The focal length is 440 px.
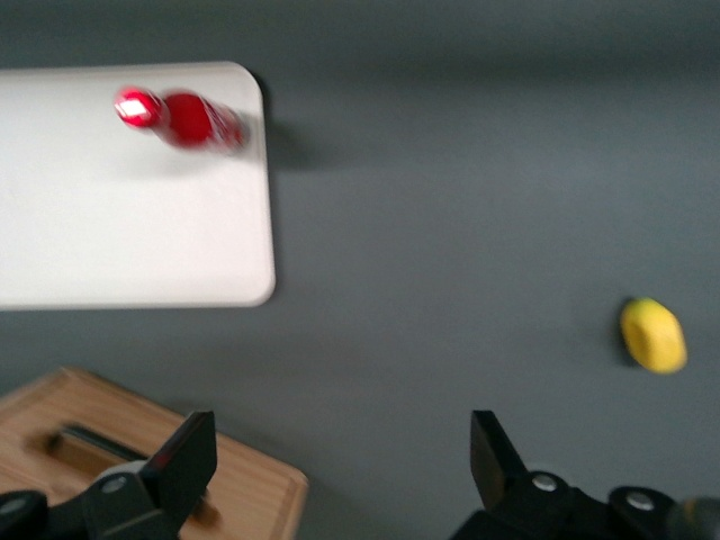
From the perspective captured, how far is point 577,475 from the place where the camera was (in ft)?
1.810

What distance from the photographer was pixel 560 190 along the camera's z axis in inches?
18.94

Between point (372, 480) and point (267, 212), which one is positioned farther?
point (372, 480)

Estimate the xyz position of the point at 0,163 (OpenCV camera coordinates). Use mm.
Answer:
(-411, -121, 484)

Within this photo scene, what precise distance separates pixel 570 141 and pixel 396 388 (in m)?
0.347

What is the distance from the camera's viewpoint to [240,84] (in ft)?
1.519

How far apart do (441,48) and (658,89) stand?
23.6 centimetres

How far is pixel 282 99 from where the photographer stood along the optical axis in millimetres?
467

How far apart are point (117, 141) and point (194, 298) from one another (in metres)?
0.195

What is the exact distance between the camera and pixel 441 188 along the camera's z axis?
0.483m

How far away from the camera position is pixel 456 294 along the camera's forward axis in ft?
1.663

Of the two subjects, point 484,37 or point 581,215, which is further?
point 581,215

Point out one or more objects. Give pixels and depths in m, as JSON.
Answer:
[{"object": "yellow lemon", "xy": [653, 335], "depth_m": 0.462}, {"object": "tray", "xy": [114, 225], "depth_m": 0.497}]

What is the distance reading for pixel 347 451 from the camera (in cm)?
55.1

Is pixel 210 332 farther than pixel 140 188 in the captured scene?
Yes

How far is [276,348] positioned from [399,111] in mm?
308

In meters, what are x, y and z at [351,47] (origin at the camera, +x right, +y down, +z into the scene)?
(-0.014, -0.236, 0.456)

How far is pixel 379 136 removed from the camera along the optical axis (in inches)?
18.63
